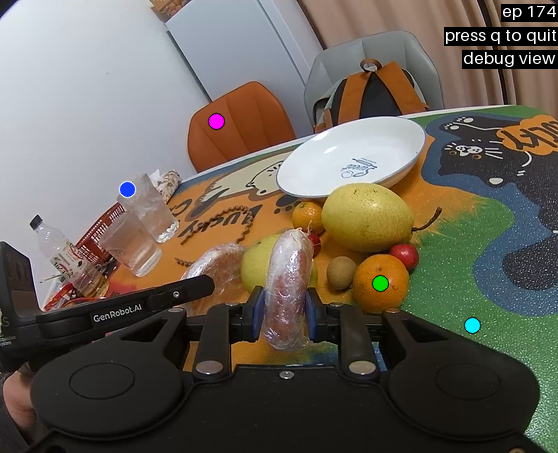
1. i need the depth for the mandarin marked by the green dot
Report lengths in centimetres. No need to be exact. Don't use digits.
seventeen centimetres
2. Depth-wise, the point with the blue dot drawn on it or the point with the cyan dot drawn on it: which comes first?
the point with the cyan dot drawn on it
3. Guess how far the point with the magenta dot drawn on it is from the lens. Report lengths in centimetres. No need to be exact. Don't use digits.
one hundred ten centimetres
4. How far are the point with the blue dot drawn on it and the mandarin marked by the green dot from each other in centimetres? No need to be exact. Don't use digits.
forty-six centimetres
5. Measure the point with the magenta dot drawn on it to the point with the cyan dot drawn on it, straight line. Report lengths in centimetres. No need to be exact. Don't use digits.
one hundred twenty-one centimetres
